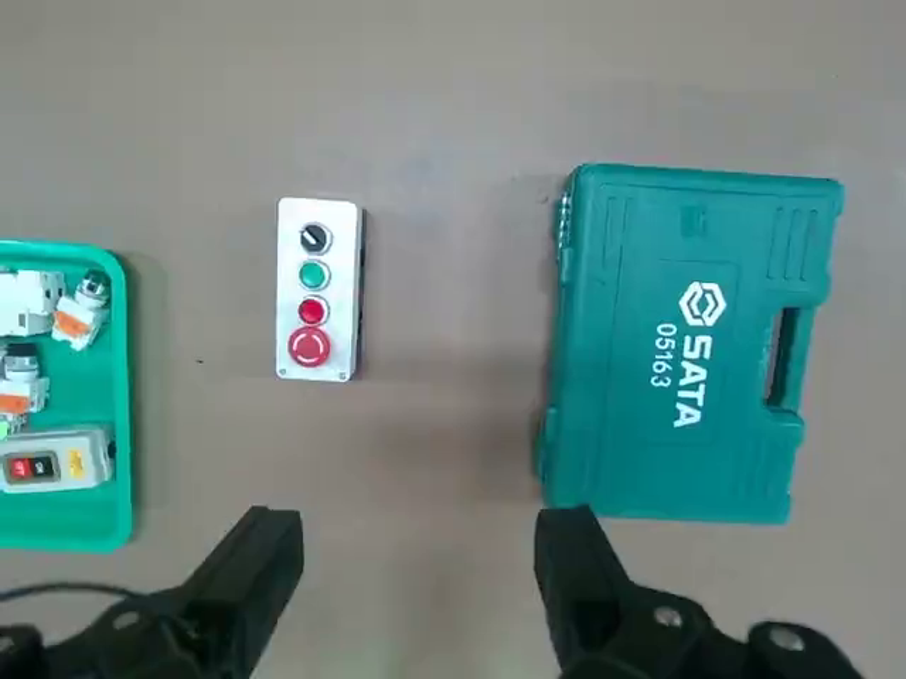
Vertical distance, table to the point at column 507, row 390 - 0.0 centimetres
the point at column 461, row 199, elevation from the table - 0.0 centimetres
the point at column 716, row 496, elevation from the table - 7.3 centimetres
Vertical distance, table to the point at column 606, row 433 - 7.3 centimetres
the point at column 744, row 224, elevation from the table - 7.2 centimetres
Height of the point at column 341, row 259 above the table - 6.9 centimetres
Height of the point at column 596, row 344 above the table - 7.2 centimetres
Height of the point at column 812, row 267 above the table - 7.2 centimetres
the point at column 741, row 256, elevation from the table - 7.2 centimetres
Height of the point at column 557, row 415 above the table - 6.5 centimetres
